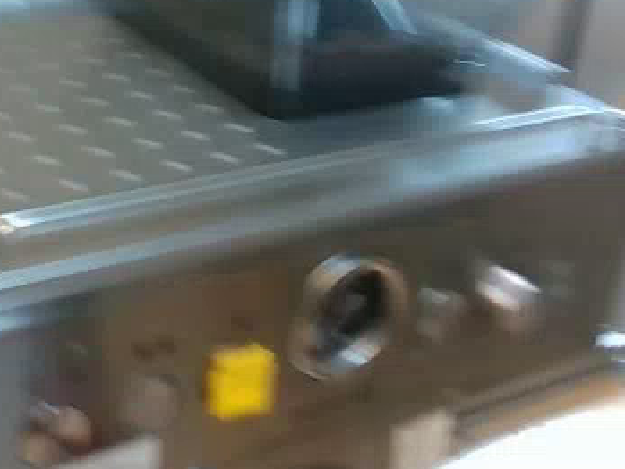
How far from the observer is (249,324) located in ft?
1.066

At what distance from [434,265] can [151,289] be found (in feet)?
0.371

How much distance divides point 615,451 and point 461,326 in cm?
44.2

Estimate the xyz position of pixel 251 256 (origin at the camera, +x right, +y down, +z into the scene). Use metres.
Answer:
(-0.018, 0.006, 0.312)

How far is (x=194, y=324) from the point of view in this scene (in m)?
0.310

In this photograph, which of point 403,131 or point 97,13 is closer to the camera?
point 403,131

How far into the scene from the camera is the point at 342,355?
360 millimetres

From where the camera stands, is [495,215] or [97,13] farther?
[97,13]

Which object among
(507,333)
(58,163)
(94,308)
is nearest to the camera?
(94,308)

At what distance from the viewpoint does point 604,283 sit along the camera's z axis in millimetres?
444

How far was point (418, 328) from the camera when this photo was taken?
378 mm

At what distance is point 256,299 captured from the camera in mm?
321

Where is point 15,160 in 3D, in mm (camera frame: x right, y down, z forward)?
(-89, -22, 324)

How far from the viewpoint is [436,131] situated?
0.385 m

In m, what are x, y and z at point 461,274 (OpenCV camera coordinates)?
(0.051, 0.014, 0.379)

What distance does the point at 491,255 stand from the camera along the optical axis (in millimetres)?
386

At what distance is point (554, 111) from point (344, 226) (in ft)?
0.407

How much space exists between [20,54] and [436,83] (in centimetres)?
15.8

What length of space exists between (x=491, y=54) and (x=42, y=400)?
23.9 centimetres

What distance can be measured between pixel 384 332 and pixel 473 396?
0.235 feet

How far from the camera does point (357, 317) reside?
0.355 meters

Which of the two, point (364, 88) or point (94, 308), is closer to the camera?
point (94, 308)

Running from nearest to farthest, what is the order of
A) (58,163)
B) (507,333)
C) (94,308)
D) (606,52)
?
(94,308)
(58,163)
(507,333)
(606,52)
